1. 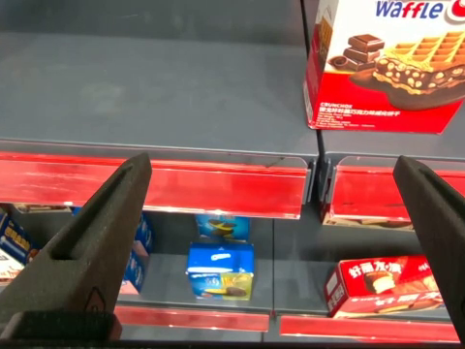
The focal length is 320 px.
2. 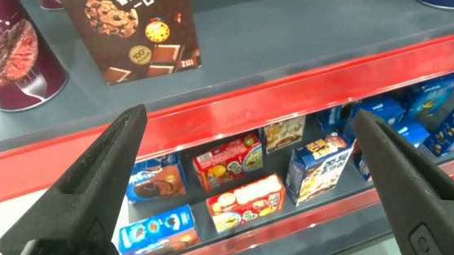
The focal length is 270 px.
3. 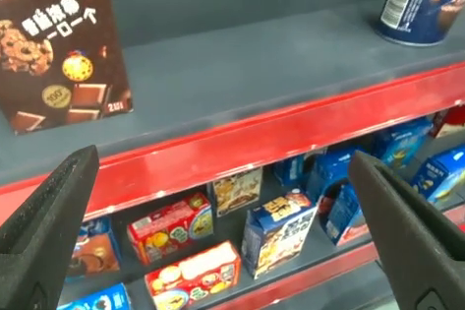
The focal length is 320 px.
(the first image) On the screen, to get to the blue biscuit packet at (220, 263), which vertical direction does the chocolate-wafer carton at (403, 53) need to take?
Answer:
down
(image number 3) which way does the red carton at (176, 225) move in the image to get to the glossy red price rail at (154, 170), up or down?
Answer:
up
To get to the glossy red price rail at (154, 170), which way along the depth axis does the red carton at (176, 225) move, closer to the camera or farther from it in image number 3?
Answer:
closer
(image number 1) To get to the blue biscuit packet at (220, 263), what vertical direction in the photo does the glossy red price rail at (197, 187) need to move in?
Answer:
down
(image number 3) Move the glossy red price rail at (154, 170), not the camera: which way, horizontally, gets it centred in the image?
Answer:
right
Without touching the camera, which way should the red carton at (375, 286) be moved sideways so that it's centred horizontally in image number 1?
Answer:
left
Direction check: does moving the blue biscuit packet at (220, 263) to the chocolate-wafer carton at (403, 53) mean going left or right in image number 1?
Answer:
right
